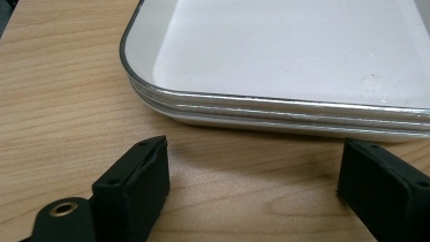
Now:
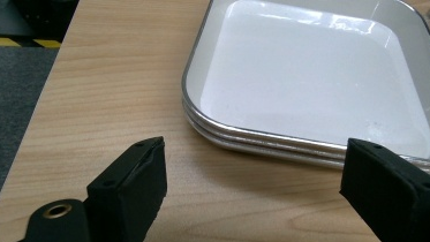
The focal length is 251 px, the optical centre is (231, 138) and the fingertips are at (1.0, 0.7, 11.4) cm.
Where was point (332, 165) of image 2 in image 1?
[319, 132]
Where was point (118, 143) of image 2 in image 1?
[63, 128]
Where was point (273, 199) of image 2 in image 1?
[247, 180]
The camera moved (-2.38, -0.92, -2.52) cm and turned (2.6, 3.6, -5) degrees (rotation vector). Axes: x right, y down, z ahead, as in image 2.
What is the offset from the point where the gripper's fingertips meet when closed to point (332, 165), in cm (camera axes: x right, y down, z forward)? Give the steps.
Match in image 1: (319, 132)
Lens distortion: small
Without the rotation = (319, 132) rotated by (-2.6, -3.6, 5) degrees = (301, 150)
Shift in x = 301 - 332 = -31 px
Pixels from centre = 301 - 231 = 70 px
Depth = (focal length × move right - pixels from centre × move ahead) / shift = (251 × (-2.38) - 70 × (-2.52)) / (-31) = (-597.38 - (-176.4)) / (-31) = -420.98 / (-31) = 13.6 cm
Right of the camera = (x - centre x) × depth / focal length = (332 - 231) × 13.6 / 251 = 5.5 cm
Down from the camera = (y - centre y) × depth / focal length = (165 - 138) × 13.6 / 251 = 1.5 cm
From the fingertips = (right, down, depth) - fingertips = (5.5, 1.5, 13.6) - (1.0, 0.7, 11.4) = (4.5, 0.8, 2.2) cm
Between the fingers? no
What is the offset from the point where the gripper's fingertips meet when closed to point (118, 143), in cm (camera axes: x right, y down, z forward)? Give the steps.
Match in image 1: (63, 128)
Lens distortion: small
Without the rotation = (63, 128) rotated by (-2.6, -3.6, 5) degrees = (41, 123)
Shift in x = 41 - 118 = -77 px
Pixels from centre = 41 - 231 = -190 px
Depth = (focal length × move right - pixels from centre × move ahead) / shift = (251 × (-2.38) - (-190) × (-2.52)) / (-77) = (-597.38 - 478.8) / (-77) = -1076.18 / (-77) = 14.0 cm
Right of the camera = (x - centre x) × depth / focal length = (118 - 231) × 14.0 / 251 = -6.3 cm
Down from the camera = (y - centre y) × depth / focal length = (143 - 138) × 14.0 / 251 = 0.3 cm
From the fingertips = (right, down, depth) - fingertips = (-6.3, 0.3, 14.0) - (1.0, 0.7, 11.4) = (-7.3, -0.4, 2.6) cm
Between the fingers? no
